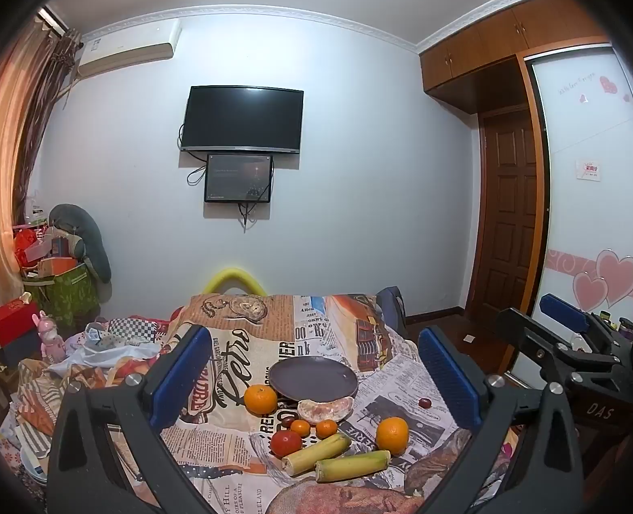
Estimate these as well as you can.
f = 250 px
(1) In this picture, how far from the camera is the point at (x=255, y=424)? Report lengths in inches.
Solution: 14.0 in
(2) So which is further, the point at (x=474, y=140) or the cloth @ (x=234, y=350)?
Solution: the point at (x=474, y=140)
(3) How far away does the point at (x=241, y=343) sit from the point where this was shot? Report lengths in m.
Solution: 0.586 m
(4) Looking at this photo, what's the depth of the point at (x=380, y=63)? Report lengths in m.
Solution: 1.476 m
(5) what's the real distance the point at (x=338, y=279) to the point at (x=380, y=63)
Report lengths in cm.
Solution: 174.6 cm
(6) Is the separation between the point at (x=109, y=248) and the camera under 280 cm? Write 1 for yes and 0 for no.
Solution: 1
